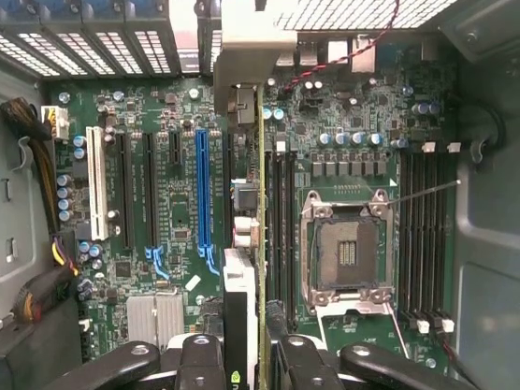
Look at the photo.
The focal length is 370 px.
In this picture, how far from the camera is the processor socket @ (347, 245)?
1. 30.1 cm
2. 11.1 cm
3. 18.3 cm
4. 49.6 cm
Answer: 1
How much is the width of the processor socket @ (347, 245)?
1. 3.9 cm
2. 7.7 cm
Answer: 2
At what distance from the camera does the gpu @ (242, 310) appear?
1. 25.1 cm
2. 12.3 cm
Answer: 2
